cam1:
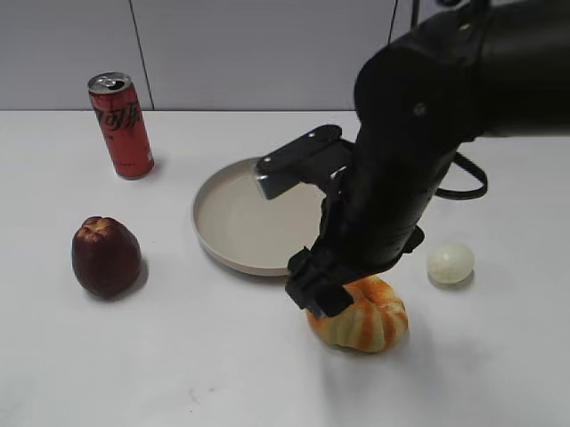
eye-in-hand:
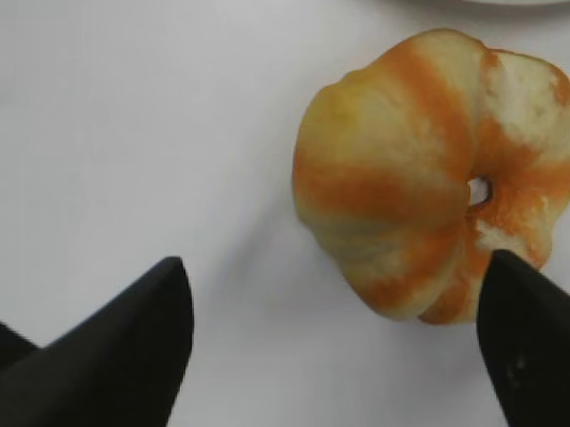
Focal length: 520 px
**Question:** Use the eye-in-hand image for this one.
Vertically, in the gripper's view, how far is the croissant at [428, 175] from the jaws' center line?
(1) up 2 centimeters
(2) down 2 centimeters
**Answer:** 1

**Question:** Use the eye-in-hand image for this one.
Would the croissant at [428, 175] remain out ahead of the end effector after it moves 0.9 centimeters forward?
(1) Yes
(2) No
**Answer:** 1

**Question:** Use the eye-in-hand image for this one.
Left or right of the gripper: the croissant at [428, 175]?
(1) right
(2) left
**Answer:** 1

